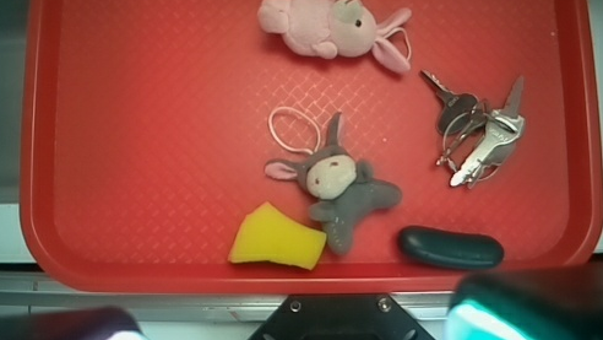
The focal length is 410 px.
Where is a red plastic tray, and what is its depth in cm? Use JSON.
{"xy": [155, 136], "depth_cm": 28.1}
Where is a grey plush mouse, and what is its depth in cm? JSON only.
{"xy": [336, 184], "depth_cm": 24.3}
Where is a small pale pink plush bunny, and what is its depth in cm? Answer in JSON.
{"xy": [327, 25], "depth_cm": 25.5}
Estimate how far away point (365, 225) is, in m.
0.280
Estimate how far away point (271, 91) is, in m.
0.284
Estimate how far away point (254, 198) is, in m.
0.280
